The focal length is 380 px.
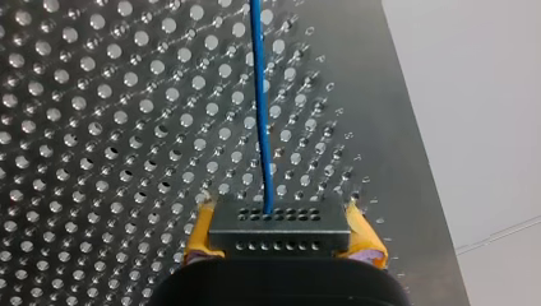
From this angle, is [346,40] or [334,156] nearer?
[346,40]

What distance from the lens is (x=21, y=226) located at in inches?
11.62

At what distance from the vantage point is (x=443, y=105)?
283 mm

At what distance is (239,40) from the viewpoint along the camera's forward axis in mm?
255

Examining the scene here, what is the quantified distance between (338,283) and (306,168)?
0.707 feet

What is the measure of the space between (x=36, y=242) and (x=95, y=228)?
0.157ft

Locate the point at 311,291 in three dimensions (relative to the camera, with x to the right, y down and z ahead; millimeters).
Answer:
(8, 25, 76)

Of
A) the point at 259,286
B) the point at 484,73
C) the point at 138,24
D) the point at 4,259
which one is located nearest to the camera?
the point at 259,286

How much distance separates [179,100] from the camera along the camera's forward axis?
26.7cm

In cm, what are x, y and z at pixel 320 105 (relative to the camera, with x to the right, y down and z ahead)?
(3.5, -4.2, 27.4)

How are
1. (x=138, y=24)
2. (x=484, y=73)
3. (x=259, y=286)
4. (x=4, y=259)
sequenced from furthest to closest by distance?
(x=4, y=259) > (x=484, y=73) > (x=138, y=24) > (x=259, y=286)

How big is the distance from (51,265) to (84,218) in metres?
0.054

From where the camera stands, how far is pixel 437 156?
0.298 metres

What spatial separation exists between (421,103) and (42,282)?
331mm

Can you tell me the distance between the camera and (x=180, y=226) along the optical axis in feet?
0.998

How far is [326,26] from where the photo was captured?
254mm

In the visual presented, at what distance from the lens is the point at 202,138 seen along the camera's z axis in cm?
27.8

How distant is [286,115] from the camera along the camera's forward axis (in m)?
0.276

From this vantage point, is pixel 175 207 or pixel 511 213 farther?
pixel 511 213

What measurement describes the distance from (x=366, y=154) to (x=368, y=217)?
55mm

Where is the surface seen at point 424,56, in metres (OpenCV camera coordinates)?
(0.106, -0.075, 0.269)

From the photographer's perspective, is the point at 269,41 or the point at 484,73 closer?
the point at 269,41

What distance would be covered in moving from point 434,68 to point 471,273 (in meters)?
0.190
